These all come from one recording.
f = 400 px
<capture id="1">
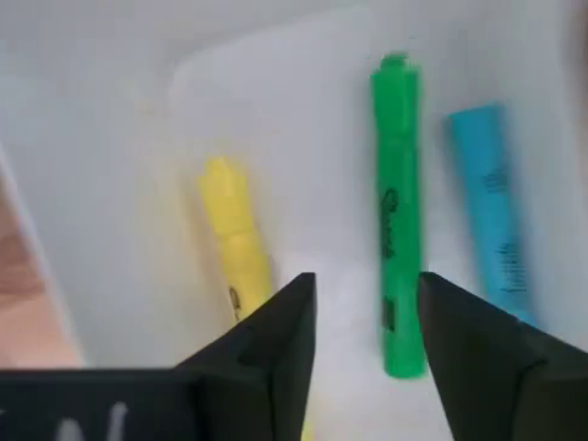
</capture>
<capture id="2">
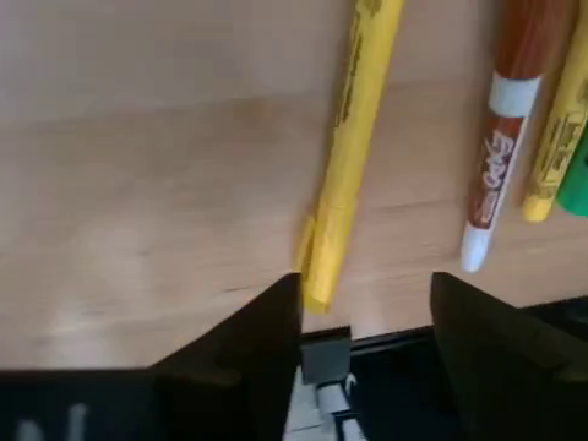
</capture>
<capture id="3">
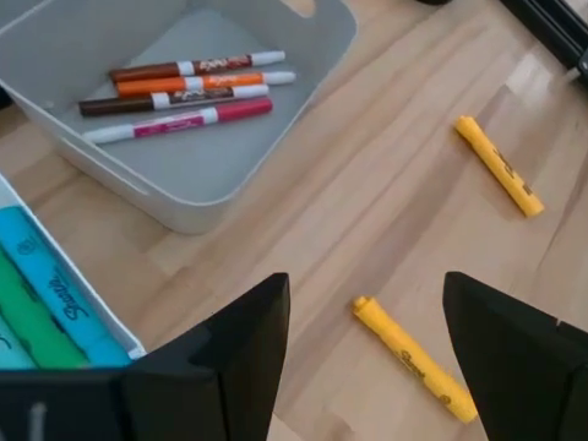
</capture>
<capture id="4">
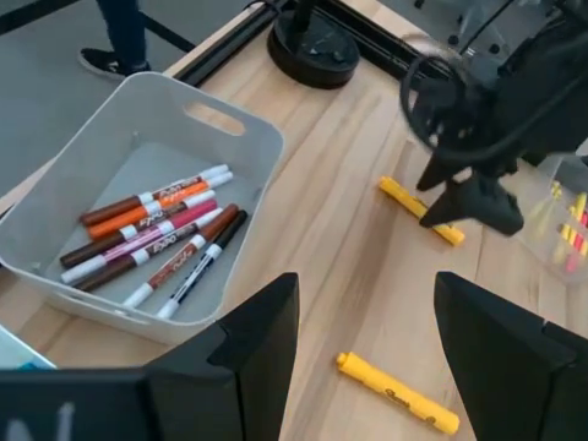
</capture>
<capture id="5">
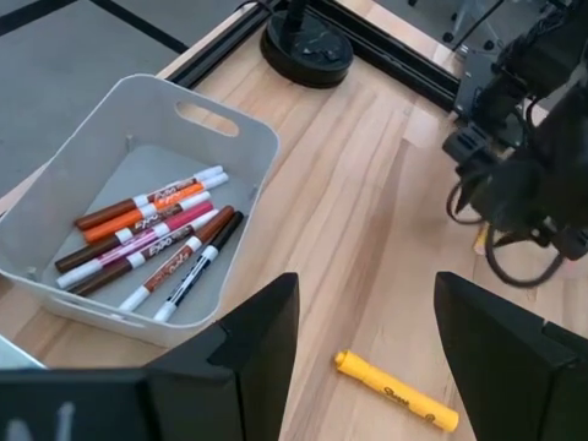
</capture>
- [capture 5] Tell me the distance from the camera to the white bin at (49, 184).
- It's roughly 26.7 cm from the lens.
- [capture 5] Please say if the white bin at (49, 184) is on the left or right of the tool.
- The white bin at (49, 184)? left.
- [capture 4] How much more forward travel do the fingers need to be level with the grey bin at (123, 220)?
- About 21.0 cm.
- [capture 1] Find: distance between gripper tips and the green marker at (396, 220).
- Estimated at 4.2 cm.
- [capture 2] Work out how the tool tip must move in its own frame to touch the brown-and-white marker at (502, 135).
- Head 3.8 cm to the right, 4.1 cm up and 1.8 cm forward.
